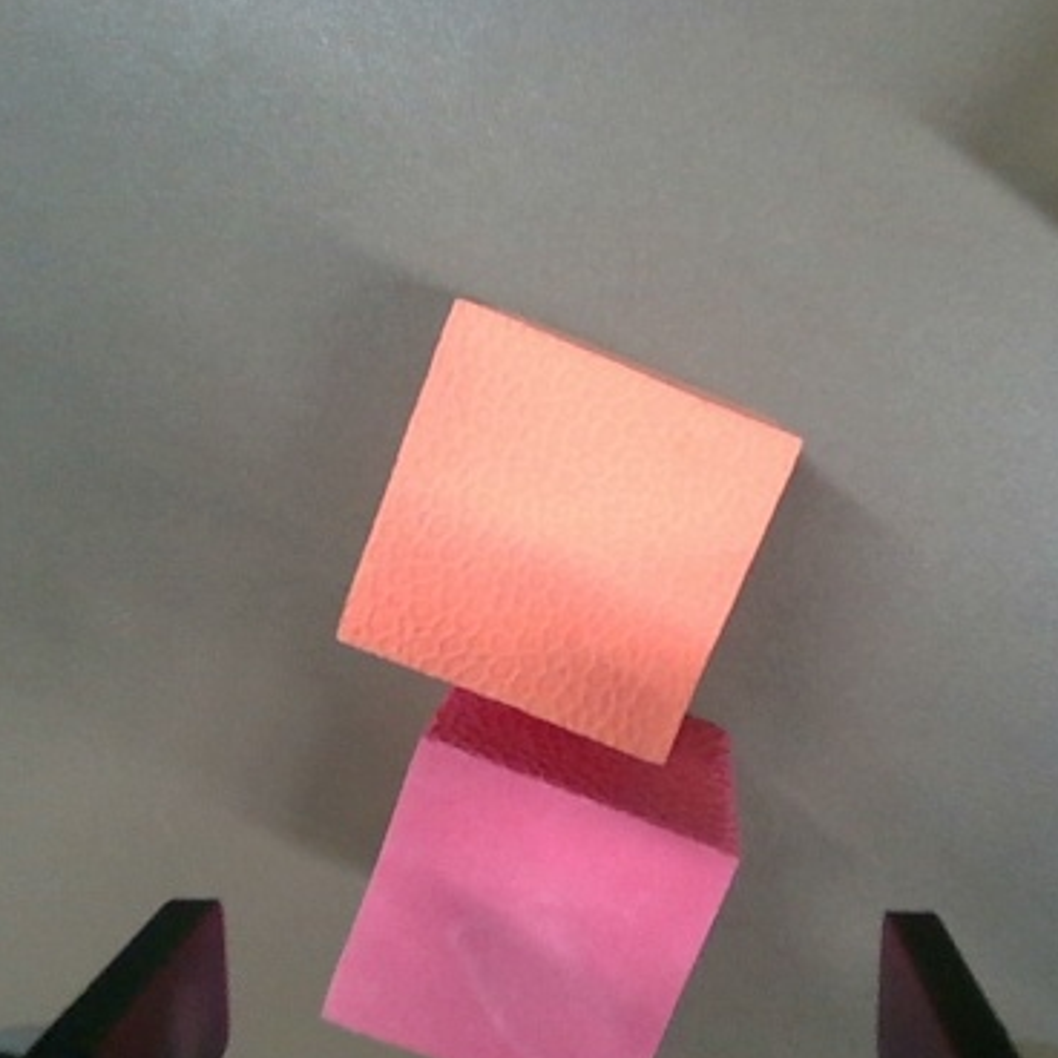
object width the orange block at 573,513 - 2 inches
